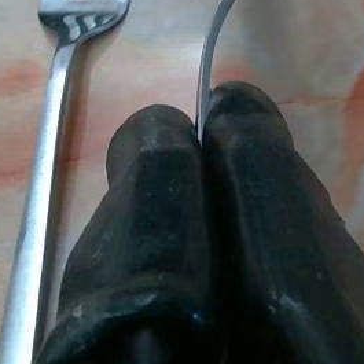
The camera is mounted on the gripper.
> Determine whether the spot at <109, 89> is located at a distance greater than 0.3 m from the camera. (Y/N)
N.
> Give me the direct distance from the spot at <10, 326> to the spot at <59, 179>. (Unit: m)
0.032 m.
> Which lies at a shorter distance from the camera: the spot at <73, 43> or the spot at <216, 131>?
The spot at <216, 131>.
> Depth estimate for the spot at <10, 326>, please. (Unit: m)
0.104 m.
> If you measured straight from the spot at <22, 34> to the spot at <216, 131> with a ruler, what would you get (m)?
0.069 m.
